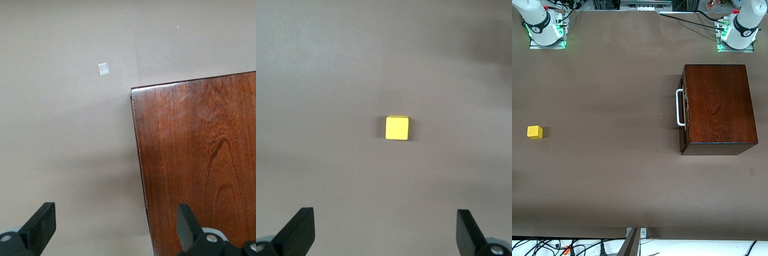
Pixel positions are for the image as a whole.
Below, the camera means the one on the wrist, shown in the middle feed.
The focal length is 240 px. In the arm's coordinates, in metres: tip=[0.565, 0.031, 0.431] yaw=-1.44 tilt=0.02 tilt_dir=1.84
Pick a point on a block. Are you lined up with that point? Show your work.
Block: pixel (396, 128)
Spot straight below the gripper: (401, 133)
Gap right in the image ~ -0.009 m
Gap up in the image ~ 0.012 m
Image right, in the arm's axes = (cos(yaw), sin(yaw)) = (cos(-1.44), sin(-1.44)) = (0.130, -0.991)
Image up, in the arm's axes = (-sin(yaw), cos(yaw)) = (0.991, 0.130)
Move = gap right * image right + gap up * image up = -0.009 * (0.130, -0.991) + 0.012 * (0.991, 0.130) = (0.011, 0.010) m
New position = tip + move = (0.565, 0.031) + (0.011, 0.010) = (0.576, 0.041) m
Distance to move = sqrt(0.011**2 + 0.010**2) = 0.015 m
Lined up (within 0.02 m)? 0.015 < 0.02, so yes
